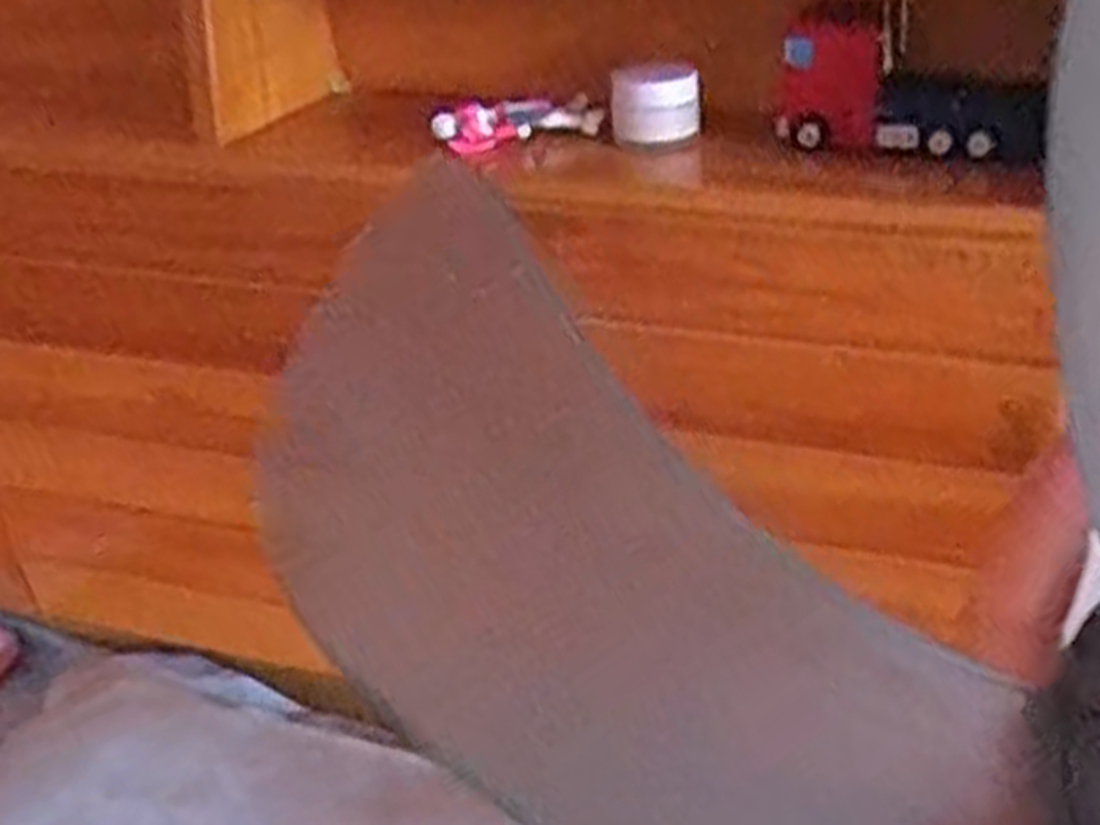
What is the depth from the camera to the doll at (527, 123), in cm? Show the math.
Opposite edges: (432, 135), (603, 107)
Actual span parallel to the image plane ≈ 10.9 cm
Span in the image = √((603 − 432)² + (135 − 107)²) = 173 px
Focal length ≈ 1260 px
Depth = focal length × actual span ÷ span in the image = 1260 × 10.9 ÷ 173 = 79.4 cm
